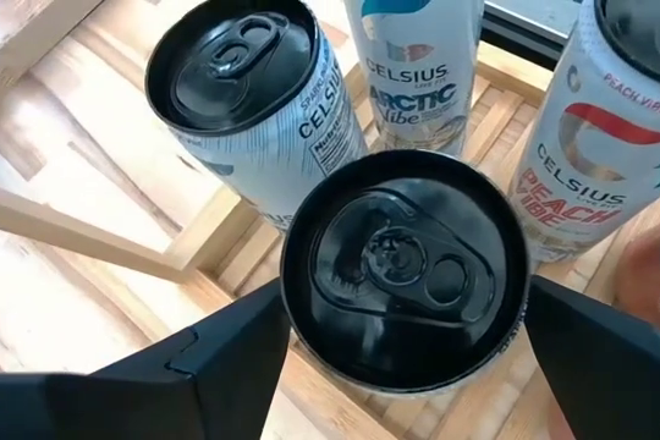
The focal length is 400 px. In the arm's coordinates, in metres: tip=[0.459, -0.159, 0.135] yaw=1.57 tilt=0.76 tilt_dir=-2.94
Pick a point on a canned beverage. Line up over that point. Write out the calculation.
Canned beverage: at (406, 274)
Spot straight below the gripper: (412, 290)
Gap right in the image ≈ 0.001 m
Gap up in the image ≈ -0.001 m
Image right, in the arm's axes = (cos(yaw), sin(yaw)) = (cos(1.57), sin(1.57)) = (0.001, 1.000)
Image up, in the arm's axes = (-sin(yaw), cos(yaw)) = (-1.000, 0.001)
Move = gap right × image right + gap up × image up = 0.001 × (0.001, 1.000) + (-0.001) × (-1.000, 0.001) = (0.001, 0.001) m
Goal = tip + move = (0.459, -0.159) + (0.001, 0.001) = (0.460, -0.158) m
Distance to move = √(0.001² + 0.001²) = 0.001 m
Lined up before the move (within 0.02 m)? 0.001 < 0.02, so yes
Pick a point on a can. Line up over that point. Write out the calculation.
Can: at (248, 97)
Spot straight below the gripper: (412, 290)
Gap right in the image ≈ -0.043 m
Gap up in the image ≈ 0.053 m
Image right, in the arm's axes = (cos(yaw), sin(yaw)) = (cos(1.57), sin(1.57)) = (0.001, 1.000)
Image up, in the arm's axes = (-sin(yaw), cos(yaw)) = (-1.000, 0.001)
Move = gap right × image right + gap up × image up = -0.043 × (0.001, 1.000) + 0.053 × (-1.000, 0.001) = (-0.053, -0.043) m
Goal = tip + move = (0.459, -0.159) + (-0.053, -0.043) = (0.406, -0.202) m
Distance to move = √((-0.053)² + (-0.043)²) = 0.068 m
Lined up before the move (within 0.02 m)? 0.068 ≥ 0.02, so no
